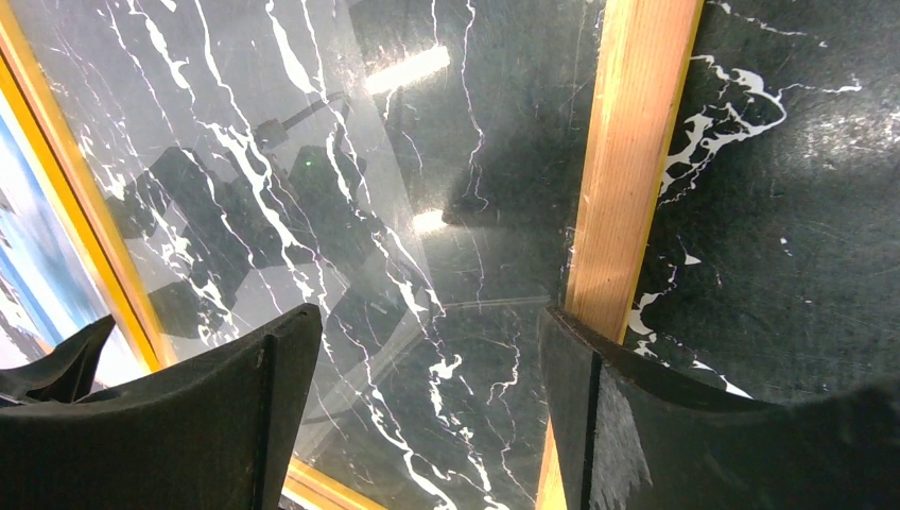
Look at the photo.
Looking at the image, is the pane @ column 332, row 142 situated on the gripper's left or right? Left
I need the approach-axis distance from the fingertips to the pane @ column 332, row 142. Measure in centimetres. 6 centimetres
